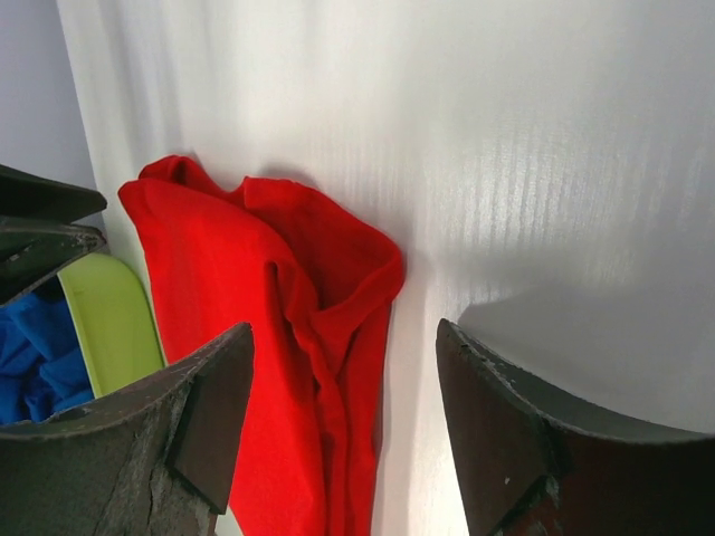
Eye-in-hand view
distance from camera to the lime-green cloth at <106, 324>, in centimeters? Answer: around 48.0 cm
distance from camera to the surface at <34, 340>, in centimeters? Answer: around 55.6 cm
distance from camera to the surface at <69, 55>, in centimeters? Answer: around 54.1 cm
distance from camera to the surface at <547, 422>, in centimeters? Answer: around 6.9 cm
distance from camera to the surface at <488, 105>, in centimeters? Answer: around 12.1 cm
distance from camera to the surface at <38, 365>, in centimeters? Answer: around 57.5 cm
